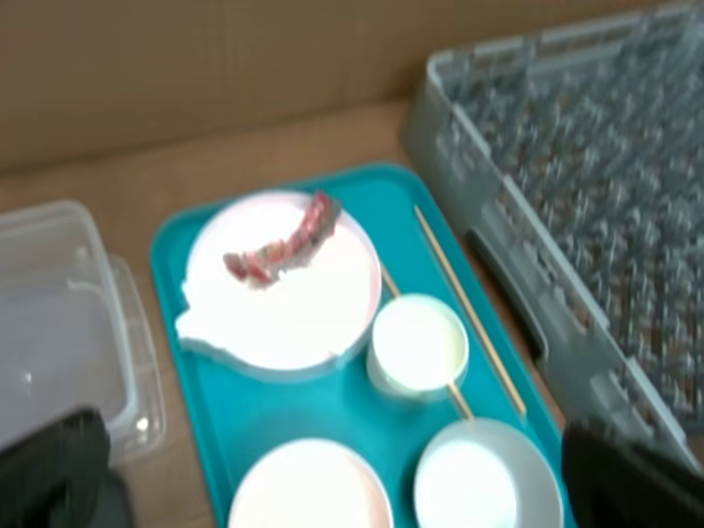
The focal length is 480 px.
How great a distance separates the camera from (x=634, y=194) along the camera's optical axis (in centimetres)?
58.0

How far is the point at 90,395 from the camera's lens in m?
0.399

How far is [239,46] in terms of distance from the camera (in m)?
0.462

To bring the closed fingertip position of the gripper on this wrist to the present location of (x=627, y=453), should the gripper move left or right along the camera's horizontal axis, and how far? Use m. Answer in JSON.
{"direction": "right", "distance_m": 0.048}

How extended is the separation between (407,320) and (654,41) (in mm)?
582

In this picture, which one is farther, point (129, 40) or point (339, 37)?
point (339, 37)

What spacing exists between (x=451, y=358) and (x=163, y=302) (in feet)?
0.861

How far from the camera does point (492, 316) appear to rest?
48.5 cm

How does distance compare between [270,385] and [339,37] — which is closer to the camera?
[270,385]

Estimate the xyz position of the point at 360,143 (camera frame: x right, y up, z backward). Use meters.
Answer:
(0.009, 0.147, -0.580)

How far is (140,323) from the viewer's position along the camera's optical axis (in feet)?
1.416

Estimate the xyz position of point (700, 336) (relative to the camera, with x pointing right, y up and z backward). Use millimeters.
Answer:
(364, -76, -505)

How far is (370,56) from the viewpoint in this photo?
543mm

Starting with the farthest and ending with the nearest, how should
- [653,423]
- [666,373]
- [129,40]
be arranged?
[666,373] → [129,40] → [653,423]

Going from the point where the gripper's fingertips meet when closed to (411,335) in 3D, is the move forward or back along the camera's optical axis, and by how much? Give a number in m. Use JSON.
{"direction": "forward", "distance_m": 0.292}

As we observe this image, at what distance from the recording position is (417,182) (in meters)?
0.543

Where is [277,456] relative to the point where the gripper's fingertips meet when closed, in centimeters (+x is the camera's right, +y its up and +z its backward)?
(-5.3, -11.4, -26.7)

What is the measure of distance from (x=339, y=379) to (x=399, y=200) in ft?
0.712

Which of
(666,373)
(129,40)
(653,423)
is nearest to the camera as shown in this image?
(653,423)

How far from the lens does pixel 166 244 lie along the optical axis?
0.470 metres

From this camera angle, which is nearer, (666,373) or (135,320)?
(135,320)

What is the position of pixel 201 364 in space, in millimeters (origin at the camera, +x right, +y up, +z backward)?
(-137, -91, -428)

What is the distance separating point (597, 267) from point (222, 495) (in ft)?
1.442

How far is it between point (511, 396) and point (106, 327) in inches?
15.11

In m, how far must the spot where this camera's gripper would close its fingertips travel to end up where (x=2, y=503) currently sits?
0.054

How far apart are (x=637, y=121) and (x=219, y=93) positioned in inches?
20.90

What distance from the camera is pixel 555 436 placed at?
0.440 m
